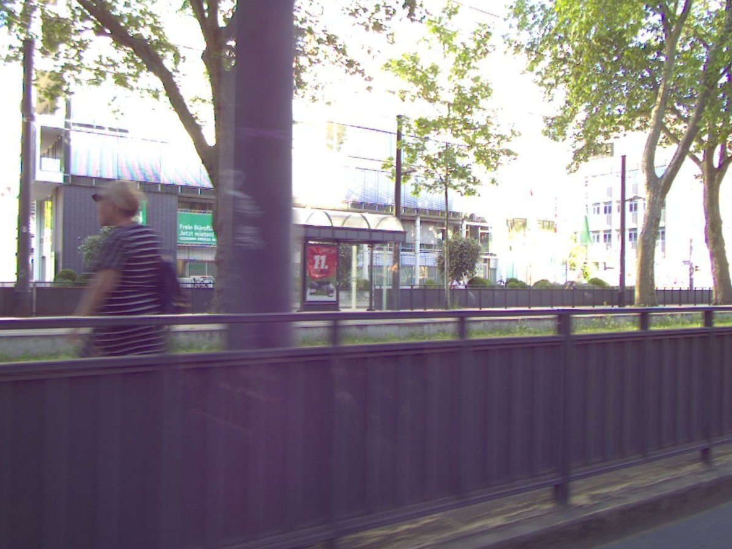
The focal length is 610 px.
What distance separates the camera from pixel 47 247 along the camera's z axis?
36301mm

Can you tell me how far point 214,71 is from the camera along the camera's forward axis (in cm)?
245

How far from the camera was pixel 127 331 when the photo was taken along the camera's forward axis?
10.6 ft

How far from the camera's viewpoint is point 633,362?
12.1ft

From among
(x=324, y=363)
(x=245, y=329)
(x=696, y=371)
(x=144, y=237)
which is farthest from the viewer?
(x=324, y=363)

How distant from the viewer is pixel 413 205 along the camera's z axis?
51.9 m

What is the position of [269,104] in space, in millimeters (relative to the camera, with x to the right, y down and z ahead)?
(-398, -668, 2458)

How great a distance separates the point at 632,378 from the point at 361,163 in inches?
1786

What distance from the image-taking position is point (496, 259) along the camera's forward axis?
198 feet

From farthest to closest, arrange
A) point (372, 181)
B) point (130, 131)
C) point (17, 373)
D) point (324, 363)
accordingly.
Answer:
point (372, 181)
point (130, 131)
point (324, 363)
point (17, 373)

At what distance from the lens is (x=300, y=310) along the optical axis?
7.54ft

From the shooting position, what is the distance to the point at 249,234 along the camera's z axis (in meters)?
2.43

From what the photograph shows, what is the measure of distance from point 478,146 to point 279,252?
65.1ft

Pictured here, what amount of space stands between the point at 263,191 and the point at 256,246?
0.23 metres

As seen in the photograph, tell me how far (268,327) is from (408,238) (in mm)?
51597

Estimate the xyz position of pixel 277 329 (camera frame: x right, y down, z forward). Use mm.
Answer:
(-366, 212, 2453)

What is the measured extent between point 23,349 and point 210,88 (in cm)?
942

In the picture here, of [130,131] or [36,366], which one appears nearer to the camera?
[36,366]

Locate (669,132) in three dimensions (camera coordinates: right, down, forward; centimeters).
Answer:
(1481, -677, 3195)

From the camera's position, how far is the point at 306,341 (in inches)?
460

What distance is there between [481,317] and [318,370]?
9.38 meters

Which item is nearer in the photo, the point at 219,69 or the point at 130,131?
the point at 219,69

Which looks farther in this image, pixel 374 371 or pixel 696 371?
pixel 374 371
